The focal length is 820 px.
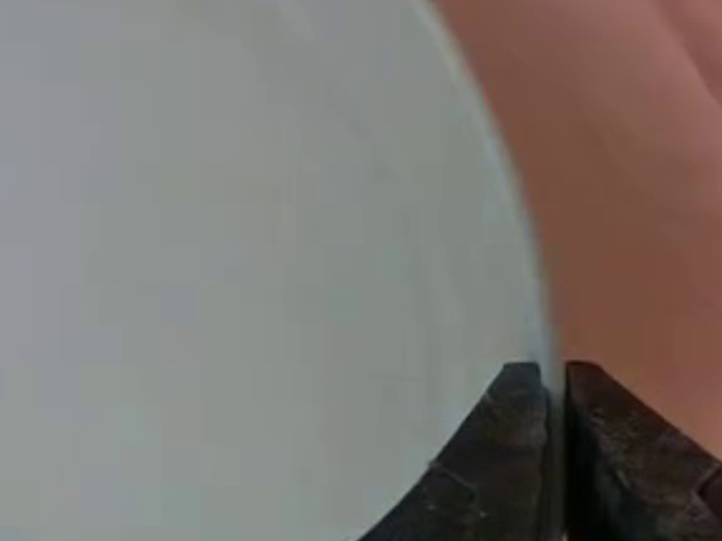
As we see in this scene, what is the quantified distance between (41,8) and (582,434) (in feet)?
0.373

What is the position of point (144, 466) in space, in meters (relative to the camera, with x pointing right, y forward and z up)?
(-0.038, 0.154, -0.035)

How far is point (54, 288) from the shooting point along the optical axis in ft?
0.511

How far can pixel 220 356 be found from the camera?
14.6 centimetres

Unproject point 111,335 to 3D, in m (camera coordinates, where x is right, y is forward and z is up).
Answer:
(-0.043, 0.153, -0.012)

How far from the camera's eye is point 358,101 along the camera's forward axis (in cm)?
12.7

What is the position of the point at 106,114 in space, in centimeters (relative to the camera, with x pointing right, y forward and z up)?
(-4.2, 14.4, 2.6)

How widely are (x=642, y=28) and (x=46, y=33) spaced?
0.331 feet

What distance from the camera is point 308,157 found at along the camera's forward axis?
13.2 centimetres

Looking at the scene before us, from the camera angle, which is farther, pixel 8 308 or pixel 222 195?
pixel 8 308

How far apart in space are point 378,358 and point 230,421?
31 millimetres

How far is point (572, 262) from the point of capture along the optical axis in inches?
5.83

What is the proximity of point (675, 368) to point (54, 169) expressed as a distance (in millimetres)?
114

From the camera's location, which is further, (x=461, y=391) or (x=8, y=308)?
(x=8, y=308)

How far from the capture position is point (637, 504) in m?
0.067

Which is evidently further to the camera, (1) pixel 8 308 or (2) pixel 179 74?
(1) pixel 8 308

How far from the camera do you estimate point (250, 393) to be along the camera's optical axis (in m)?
0.144

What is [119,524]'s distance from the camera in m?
0.157

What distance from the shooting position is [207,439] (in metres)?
0.149

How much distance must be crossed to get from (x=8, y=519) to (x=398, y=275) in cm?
9.3

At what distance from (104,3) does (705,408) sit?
0.122 meters
